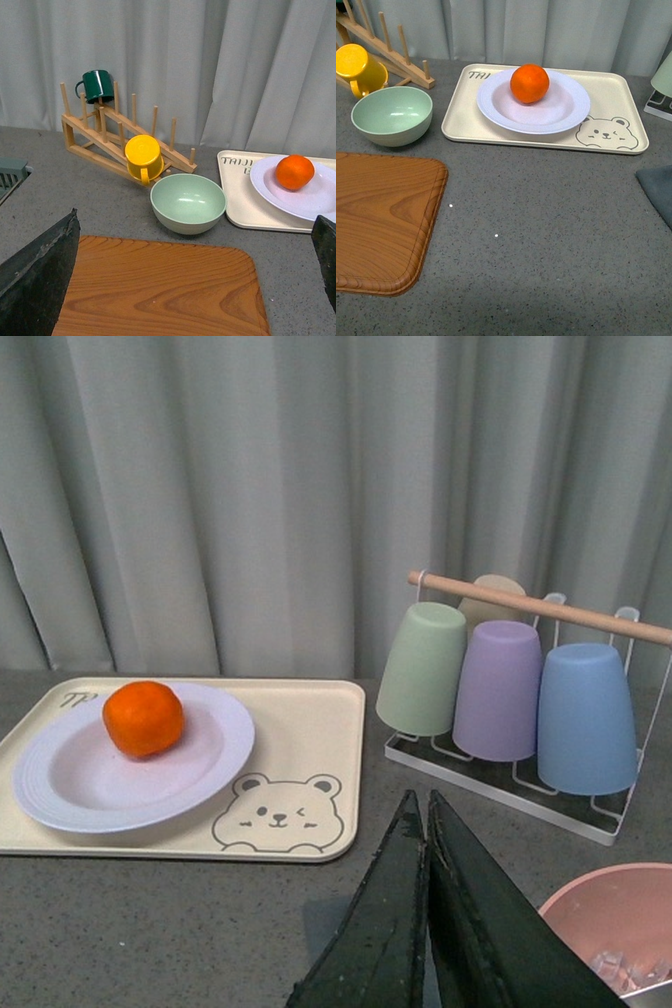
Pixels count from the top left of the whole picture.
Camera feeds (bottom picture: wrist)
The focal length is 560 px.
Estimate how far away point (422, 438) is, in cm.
57.0
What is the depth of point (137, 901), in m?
0.433
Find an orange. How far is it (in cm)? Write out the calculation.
Position in the image: (144, 719)
Edge pixels: (109, 736), (179, 700)
Apparent span = sqrt((179 - 109)^2 + (736 - 700)^2) = 79 px
Physical span ≈ 7.5 cm
Depth = focal length * physical span / apparent span = 560 * 7.5 / 79 = 53.2 cm
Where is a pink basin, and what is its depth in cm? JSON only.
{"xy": [670, 925], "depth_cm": 34.1}
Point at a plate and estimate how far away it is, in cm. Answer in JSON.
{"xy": [69, 790], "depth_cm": 52.1}
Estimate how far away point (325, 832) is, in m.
0.490
